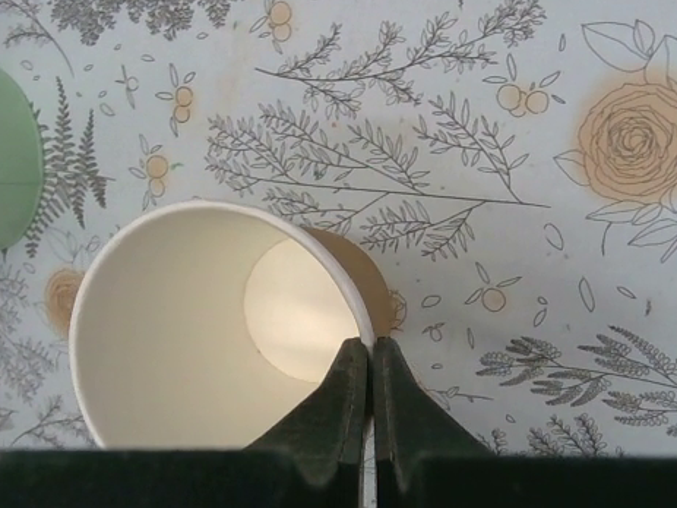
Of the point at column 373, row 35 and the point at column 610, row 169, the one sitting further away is the point at column 373, row 35.
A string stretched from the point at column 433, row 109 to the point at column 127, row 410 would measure 15.3 cm.
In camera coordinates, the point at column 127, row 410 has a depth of 16.8 cm.
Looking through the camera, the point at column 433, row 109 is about 22.5 cm away.
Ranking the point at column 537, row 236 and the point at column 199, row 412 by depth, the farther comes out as the point at column 537, row 236.
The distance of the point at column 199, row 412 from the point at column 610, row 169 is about 16.3 cm.
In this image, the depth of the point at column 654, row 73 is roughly 19.1 cm.
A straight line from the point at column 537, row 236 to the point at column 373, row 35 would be 10.3 cm long.
